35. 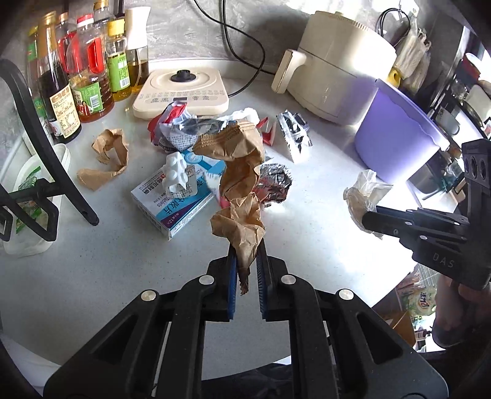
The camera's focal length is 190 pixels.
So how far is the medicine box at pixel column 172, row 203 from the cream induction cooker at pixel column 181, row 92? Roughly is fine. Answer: Around 24 centimetres.
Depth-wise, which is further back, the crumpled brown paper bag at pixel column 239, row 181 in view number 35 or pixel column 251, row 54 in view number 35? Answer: Pixel column 251, row 54 in view number 35.
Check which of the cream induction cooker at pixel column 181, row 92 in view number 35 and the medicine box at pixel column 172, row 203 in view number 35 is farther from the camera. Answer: The cream induction cooker.
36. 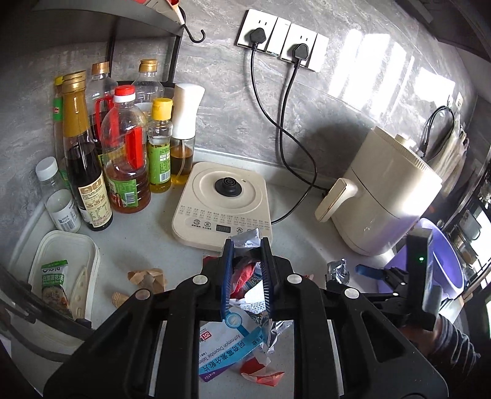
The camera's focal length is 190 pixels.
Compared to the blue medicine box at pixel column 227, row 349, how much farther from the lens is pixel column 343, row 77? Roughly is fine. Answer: Around 16 centimetres.
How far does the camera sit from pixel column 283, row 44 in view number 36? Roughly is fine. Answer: Around 28 centimetres.
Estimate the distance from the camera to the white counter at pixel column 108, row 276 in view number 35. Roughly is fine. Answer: Around 14 centimetres.
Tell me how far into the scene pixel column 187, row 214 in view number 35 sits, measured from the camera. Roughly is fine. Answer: Around 18 centimetres.
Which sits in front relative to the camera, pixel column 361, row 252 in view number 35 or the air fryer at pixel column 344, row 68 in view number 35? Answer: Pixel column 361, row 252 in view number 35.
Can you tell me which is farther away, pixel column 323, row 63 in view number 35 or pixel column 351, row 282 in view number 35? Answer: Pixel column 323, row 63 in view number 35.
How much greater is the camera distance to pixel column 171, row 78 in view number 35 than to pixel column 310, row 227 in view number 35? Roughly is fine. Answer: Around 11 centimetres.
